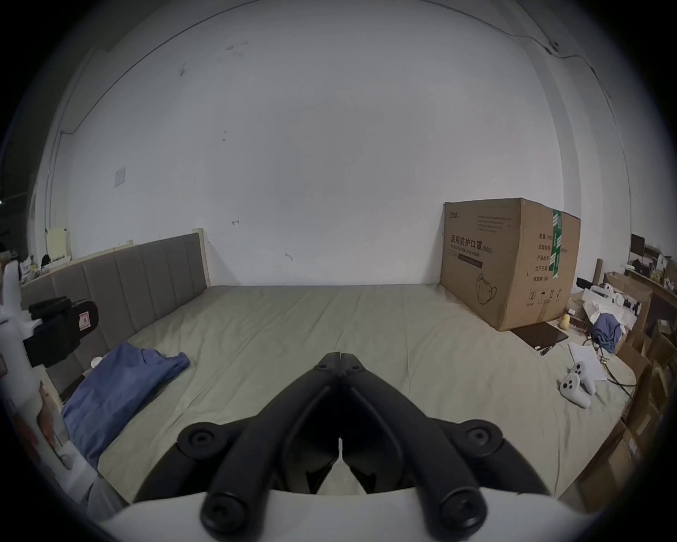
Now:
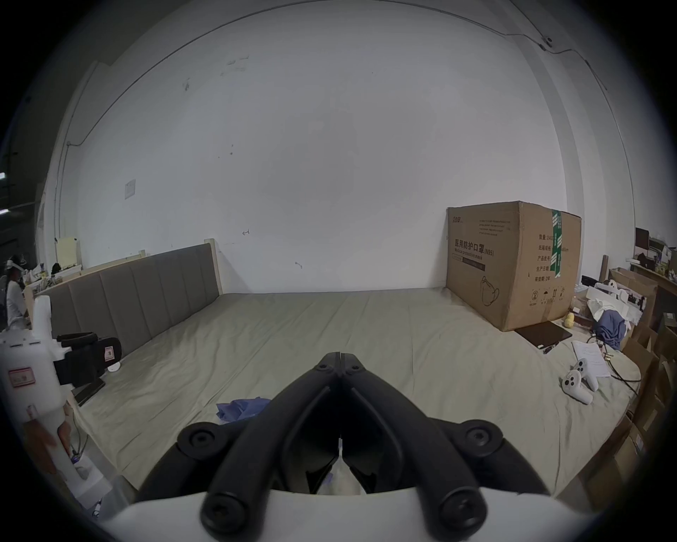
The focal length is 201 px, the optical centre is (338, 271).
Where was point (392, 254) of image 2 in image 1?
[386, 249]
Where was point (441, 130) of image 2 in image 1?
[440, 124]
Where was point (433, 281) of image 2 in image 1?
[427, 277]
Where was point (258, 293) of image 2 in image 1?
[247, 286]
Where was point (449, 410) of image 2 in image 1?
[448, 410]
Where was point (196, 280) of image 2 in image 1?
[183, 271]
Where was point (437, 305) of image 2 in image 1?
[431, 302]
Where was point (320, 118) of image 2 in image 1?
[317, 107]
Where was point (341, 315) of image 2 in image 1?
[332, 310]
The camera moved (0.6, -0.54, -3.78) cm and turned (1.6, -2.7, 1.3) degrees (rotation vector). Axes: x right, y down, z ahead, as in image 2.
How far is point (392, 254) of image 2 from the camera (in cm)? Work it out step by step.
Same point in image 1: (386, 249)
Lens distortion: small
With the camera's turn undone = (386, 249) rotated by (-1.6, 2.7, -1.3) degrees = (396, 253)
Disparity in x = 396 - 392 = 4 px, too small to triangulate
Depth by eye ≈ 114.9 cm
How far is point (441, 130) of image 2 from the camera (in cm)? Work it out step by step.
Same point in image 1: (440, 124)
Lens distortion: too large to triangulate
Depth by eye ≈ 92.7 cm
